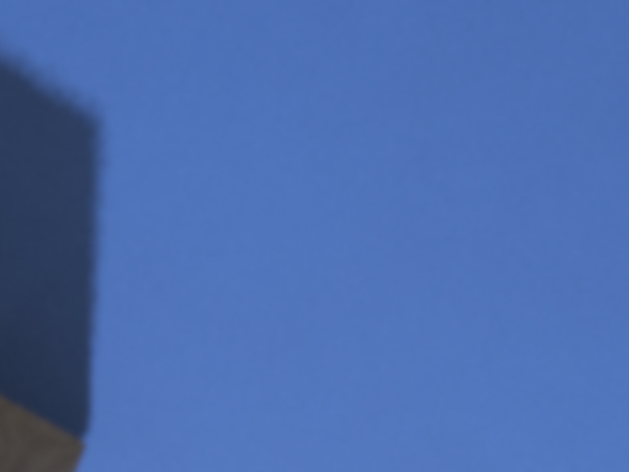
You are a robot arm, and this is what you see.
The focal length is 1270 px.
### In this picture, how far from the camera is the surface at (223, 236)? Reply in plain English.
Estimated at 6.3 inches.

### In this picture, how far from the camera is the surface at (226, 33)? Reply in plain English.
Estimated at 5.9 inches.

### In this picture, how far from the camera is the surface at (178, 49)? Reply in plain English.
Estimated at 5.9 inches.

